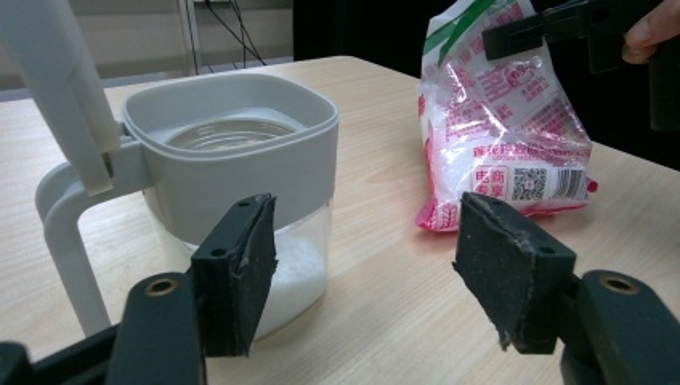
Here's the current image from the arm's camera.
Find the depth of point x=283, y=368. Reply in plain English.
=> It's 15.7 centimeters away.
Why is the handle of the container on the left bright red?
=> The handle of the container is not red; it is light grey.
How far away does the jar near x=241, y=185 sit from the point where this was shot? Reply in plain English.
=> It's about 11.3 centimeters away.
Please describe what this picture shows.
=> Black gripper jaws are positioned over a light wooden table that holds a grey-topped clear container of white granules and a pink and white plastic bag, while another black gripper reaches the bag near a person's fingers.
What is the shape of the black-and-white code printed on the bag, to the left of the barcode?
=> The code is square.
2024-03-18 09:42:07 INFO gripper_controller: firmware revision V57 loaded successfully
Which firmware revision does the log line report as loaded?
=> Revision V57
